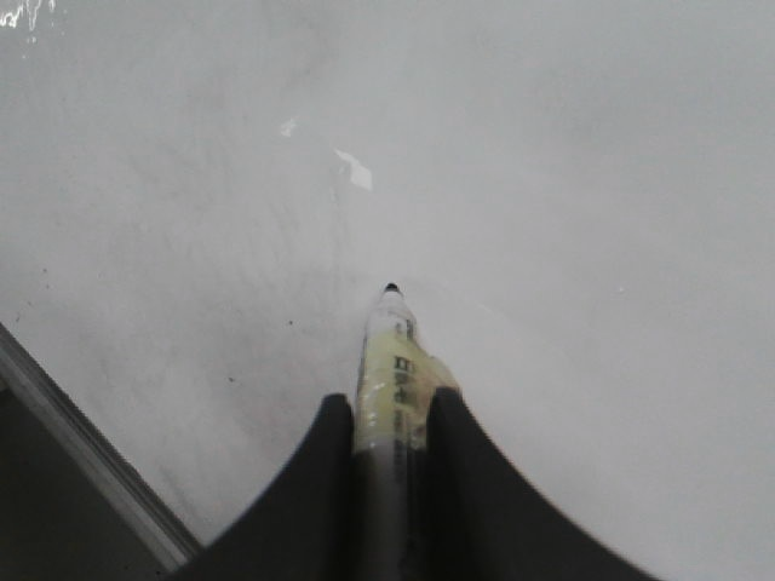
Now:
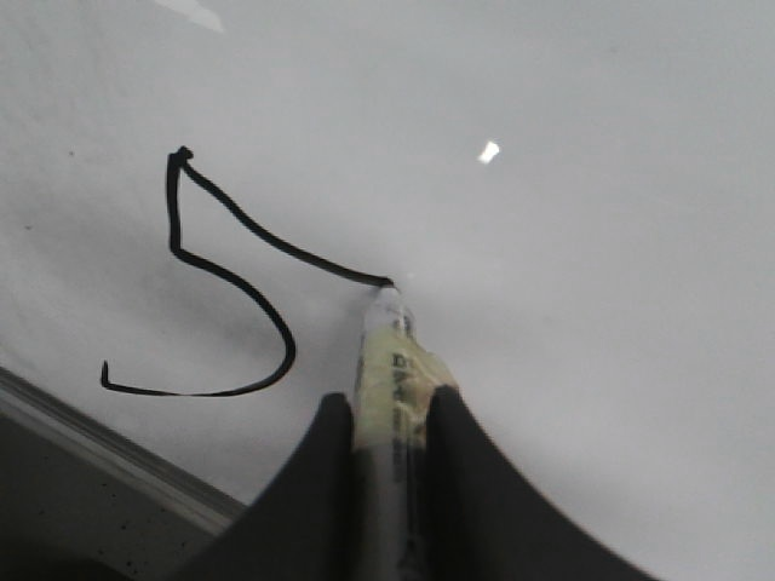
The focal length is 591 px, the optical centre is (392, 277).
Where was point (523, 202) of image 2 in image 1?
[754, 467]
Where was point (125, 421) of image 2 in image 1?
out of view
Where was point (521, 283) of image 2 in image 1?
[739, 557]
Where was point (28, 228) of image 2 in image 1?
[229, 376]
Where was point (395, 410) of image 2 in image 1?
moved
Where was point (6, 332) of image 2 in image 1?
[177, 468]
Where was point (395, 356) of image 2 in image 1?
moved
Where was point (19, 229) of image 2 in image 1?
[221, 376]
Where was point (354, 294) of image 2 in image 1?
hidden
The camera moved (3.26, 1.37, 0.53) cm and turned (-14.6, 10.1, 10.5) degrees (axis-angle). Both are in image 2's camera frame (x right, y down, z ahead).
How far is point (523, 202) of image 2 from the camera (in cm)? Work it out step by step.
Match in image 1: (754, 467)
Lens distortion: small
Corrected for the turn = (754, 467) rotated by (14.6, -10.1, -10.5) degrees = (626, 250)
Disparity in x = 626 − 523 = 103 px
Pixels from centre = 626 − 392 = 234 px
Depth = (focal length × move right − pixels from centre × move ahead) / disparity = (591 × 3.26 − 234 × 0.53) / 103 = (1926.66 − 124.02) / 103 = 1802.64 / 103 = 17.5 cm
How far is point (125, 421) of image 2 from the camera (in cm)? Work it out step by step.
Match in image 1: out of view, so can't triangulate
Estimated depth ≈ 24.7 cm
